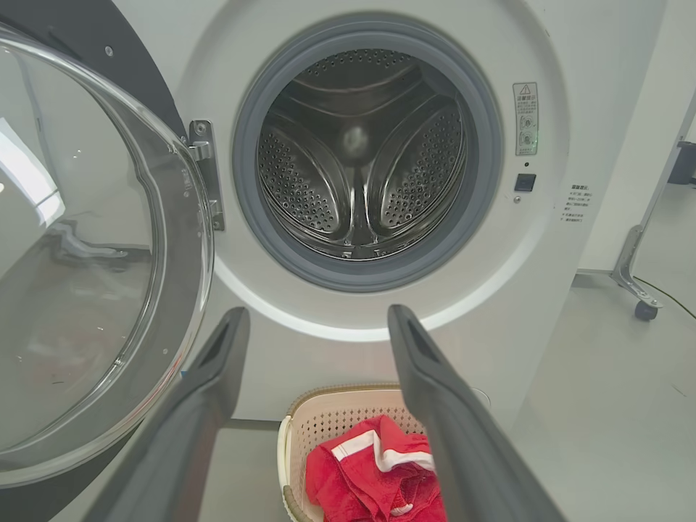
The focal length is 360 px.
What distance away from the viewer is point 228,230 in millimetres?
383

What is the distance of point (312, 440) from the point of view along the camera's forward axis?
0.487 meters

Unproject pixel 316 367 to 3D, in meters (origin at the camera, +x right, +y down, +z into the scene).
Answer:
(-0.045, 0.151, 0.510)

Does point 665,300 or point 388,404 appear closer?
point 388,404

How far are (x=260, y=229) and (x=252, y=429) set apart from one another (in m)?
0.338

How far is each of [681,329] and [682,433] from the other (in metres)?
0.368

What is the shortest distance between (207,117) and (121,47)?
0.299 feet

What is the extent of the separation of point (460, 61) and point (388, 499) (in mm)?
460

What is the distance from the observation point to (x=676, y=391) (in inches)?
28.45

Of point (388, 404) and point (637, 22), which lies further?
point (388, 404)

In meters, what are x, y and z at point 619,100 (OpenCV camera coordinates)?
(0.256, -0.152, 0.352)

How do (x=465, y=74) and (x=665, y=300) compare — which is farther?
(x=665, y=300)

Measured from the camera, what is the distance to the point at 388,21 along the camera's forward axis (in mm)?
307

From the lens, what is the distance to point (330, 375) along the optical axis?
0.521m

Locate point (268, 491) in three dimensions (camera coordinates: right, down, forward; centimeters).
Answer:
(-10.8, 31.5, 48.3)

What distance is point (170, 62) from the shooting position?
286mm

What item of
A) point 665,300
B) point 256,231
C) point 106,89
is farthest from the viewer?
point 665,300

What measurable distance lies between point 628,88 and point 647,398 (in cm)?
61.8

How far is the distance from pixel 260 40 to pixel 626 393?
841mm

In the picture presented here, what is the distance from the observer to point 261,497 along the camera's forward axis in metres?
0.474

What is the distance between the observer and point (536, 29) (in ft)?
1.037

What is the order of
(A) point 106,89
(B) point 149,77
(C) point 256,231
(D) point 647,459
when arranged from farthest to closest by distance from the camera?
1. (D) point 647,459
2. (C) point 256,231
3. (B) point 149,77
4. (A) point 106,89

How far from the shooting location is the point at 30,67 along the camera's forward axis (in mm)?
168
